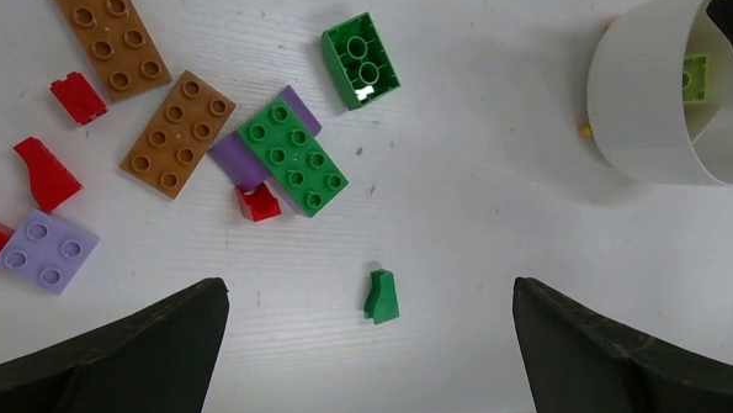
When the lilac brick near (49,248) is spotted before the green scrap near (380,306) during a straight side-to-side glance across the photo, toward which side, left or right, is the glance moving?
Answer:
Right
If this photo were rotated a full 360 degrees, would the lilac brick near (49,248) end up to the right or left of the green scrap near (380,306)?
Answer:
Left
